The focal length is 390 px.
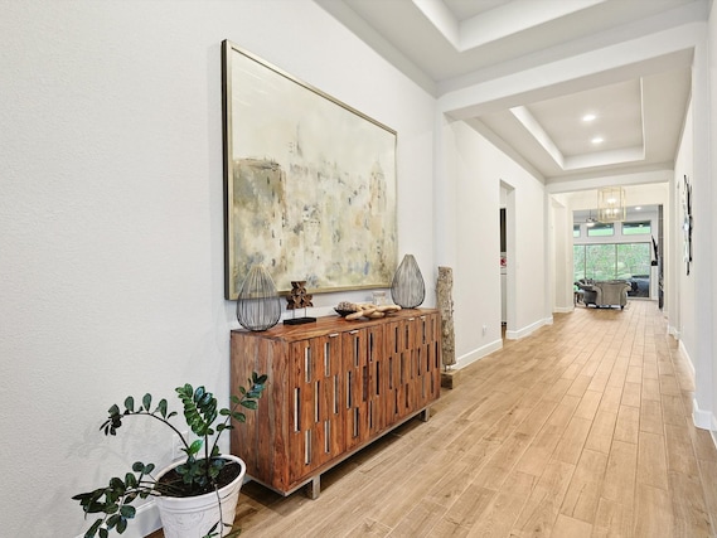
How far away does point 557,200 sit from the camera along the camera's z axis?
8.67m

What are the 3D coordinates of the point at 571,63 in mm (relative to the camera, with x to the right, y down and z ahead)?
(1628, -1570, 2938)

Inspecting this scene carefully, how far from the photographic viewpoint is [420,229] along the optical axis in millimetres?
3392

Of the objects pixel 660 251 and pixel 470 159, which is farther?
pixel 660 251

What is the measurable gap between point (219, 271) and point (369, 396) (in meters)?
1.04

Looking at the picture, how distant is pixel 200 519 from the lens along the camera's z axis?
1371mm

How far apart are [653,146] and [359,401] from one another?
572 centimetres

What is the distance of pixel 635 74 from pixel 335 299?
9.24ft

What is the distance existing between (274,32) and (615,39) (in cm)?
245

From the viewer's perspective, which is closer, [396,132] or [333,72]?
[333,72]

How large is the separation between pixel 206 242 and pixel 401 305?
1.49m

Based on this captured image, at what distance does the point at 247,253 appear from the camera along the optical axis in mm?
1896

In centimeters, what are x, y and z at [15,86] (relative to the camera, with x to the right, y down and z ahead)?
(-108, -58, 123)

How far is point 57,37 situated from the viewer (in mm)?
1317

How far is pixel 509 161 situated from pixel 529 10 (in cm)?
290

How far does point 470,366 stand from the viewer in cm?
412

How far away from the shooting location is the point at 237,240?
185cm

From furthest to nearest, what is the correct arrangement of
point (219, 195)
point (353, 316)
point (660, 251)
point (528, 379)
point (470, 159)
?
1. point (660, 251)
2. point (470, 159)
3. point (528, 379)
4. point (353, 316)
5. point (219, 195)

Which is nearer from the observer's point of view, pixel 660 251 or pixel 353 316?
pixel 353 316

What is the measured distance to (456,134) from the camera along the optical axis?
3986mm

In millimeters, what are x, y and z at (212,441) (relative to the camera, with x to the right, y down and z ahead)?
(-689, 814, 1827)

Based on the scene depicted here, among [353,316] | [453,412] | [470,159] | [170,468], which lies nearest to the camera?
[170,468]

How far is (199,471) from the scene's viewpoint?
1422 mm
